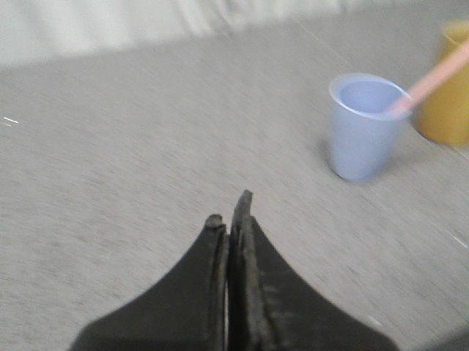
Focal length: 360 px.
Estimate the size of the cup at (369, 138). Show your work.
Physical span ≈ 12.1 cm
Edges: (369, 179), (370, 75)
Span in pixels = √((370 − 369)² + (179 − 75)²) = 104 px
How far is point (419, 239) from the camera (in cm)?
37.4
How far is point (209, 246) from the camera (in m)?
0.10
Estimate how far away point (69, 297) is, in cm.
33.2
